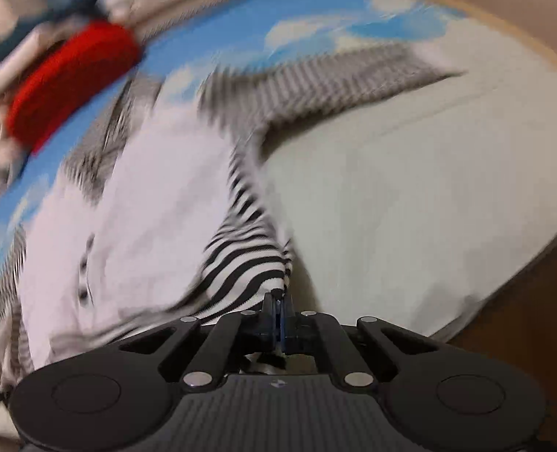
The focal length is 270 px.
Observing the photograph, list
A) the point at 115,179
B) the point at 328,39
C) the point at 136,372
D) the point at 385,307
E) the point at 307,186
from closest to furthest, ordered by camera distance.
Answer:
the point at 136,372
the point at 385,307
the point at 307,186
the point at 115,179
the point at 328,39

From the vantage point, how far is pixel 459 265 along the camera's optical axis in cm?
19.4

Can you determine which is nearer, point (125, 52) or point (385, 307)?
point (385, 307)

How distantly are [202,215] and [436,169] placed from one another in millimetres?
248

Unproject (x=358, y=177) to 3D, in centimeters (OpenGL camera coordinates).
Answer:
(8.0, 4.9, -26.3)

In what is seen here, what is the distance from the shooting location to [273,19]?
0.59 metres

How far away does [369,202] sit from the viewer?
0.25 metres

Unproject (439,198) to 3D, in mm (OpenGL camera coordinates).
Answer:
(152, 27, -228)

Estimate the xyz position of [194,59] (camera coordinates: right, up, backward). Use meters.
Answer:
(-0.210, 0.421, -0.573)

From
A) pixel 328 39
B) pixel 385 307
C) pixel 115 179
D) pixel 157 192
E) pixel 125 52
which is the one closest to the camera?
pixel 385 307

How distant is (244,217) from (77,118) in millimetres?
861

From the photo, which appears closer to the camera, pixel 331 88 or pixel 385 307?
pixel 385 307

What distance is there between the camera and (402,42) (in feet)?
1.28

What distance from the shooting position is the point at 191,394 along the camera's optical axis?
0.161 feet

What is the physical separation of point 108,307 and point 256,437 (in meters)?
0.30

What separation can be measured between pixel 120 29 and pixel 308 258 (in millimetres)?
1105

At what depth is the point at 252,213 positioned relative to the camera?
253 mm

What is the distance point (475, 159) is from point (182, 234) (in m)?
0.33

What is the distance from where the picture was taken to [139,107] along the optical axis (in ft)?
1.45

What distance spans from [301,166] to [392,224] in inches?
4.55

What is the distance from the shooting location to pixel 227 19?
706mm

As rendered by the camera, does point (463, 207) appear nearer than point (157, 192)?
Yes

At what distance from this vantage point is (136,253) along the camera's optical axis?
0.28 m
